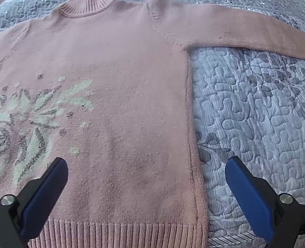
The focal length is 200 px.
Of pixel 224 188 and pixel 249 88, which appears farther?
pixel 249 88

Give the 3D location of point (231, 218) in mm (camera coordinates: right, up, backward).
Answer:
(111, -136, -239)

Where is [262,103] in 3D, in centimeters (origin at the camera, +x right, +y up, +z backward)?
(19.2, 3.1, -30.3)

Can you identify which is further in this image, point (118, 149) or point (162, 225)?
point (118, 149)

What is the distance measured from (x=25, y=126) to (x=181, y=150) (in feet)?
0.853

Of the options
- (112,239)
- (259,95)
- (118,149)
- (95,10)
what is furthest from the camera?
(95,10)

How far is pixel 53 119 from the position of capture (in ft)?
0.967

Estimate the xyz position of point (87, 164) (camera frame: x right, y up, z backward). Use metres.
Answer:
(-0.092, -0.060, -0.265)

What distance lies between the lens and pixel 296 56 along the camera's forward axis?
13.44 inches

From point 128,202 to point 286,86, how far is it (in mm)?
349

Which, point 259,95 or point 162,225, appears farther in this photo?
point 259,95

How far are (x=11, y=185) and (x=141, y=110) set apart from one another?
9.78 inches

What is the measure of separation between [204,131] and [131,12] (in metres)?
0.331

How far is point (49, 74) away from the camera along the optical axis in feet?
1.108

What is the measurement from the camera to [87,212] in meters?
0.240

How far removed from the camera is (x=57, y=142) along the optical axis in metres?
0.276

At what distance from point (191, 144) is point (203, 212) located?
9.7 cm

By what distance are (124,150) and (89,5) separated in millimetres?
402

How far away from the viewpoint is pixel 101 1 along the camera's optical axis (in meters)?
0.429

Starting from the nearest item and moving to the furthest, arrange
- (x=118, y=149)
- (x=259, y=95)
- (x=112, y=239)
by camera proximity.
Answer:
(x=112, y=239), (x=118, y=149), (x=259, y=95)

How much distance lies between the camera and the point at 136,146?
27.9 centimetres

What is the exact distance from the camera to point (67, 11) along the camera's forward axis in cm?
41.9

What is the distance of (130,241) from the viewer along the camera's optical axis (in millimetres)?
229
